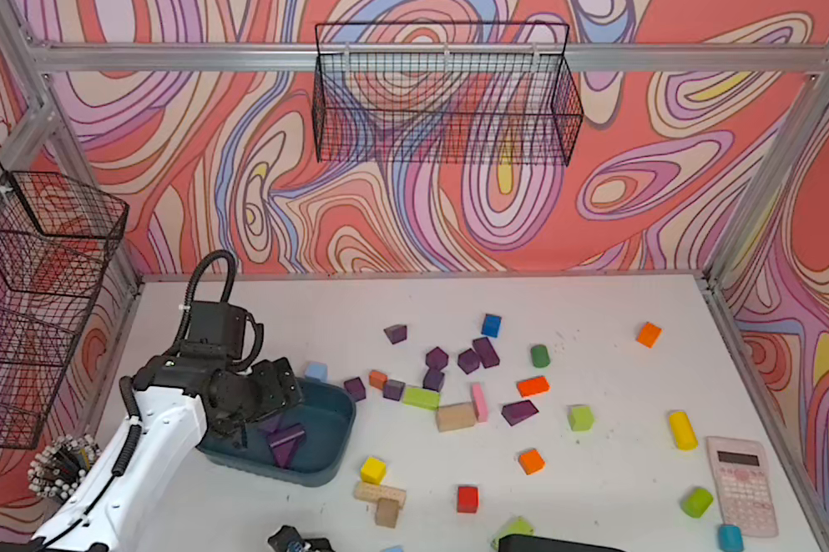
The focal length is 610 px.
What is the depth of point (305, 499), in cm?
93.2
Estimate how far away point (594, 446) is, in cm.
99.2
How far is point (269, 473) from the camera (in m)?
0.92
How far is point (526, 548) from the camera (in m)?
0.54
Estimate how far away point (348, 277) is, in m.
1.26
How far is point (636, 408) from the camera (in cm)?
101.7
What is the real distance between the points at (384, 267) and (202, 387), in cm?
72.3
